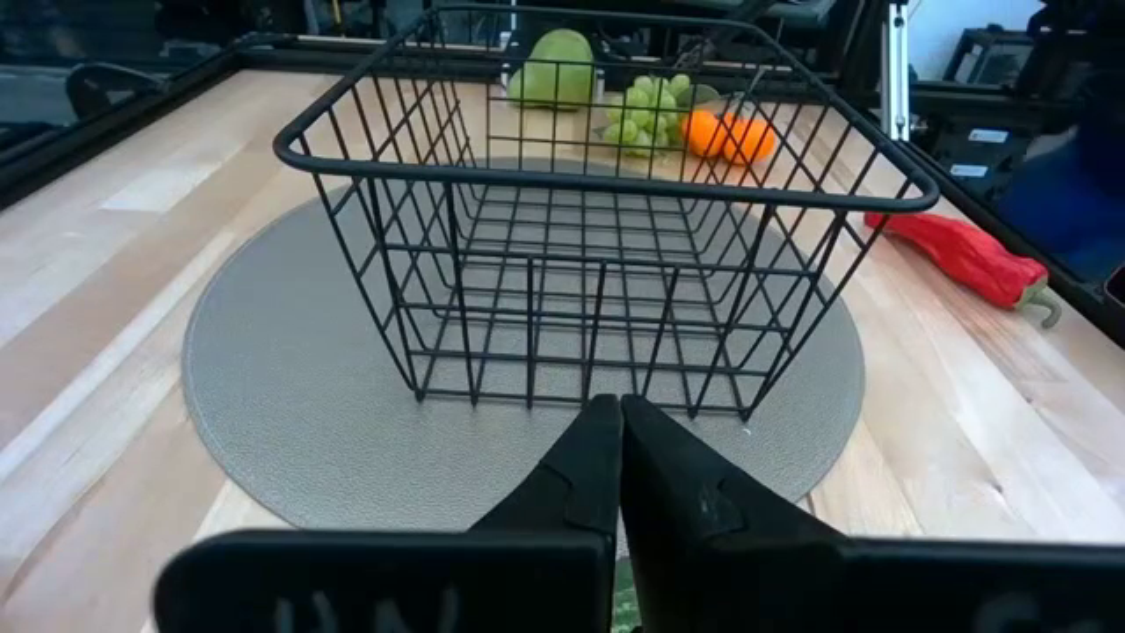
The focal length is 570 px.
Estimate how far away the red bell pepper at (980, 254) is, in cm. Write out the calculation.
Real size ≈ 3.8 cm
Edge pixels: (964, 283), (991, 236)
Apparent size = √((991 − 964)² + (283 − 236)²) = 54 px
Depth = focal length × real size ÷ apparent size = 570 × 3.8 ÷ 54 = 40.1 cm
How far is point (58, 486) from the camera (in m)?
0.222
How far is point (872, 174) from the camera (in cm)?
54.6
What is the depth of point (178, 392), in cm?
26.3
